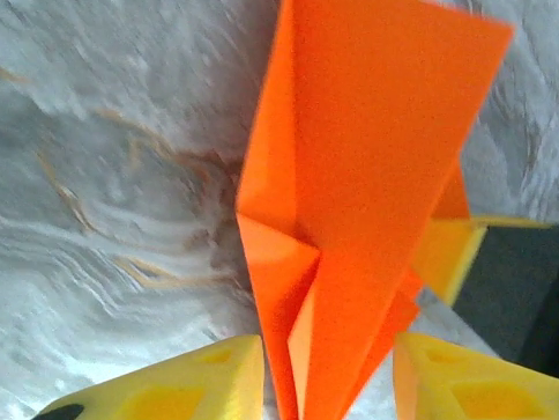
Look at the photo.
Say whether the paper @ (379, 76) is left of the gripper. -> No.
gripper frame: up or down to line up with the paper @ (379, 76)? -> It's up in the gripper's frame.
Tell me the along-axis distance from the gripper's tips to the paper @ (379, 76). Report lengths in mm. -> The paper @ (379, 76): 79 millimetres.
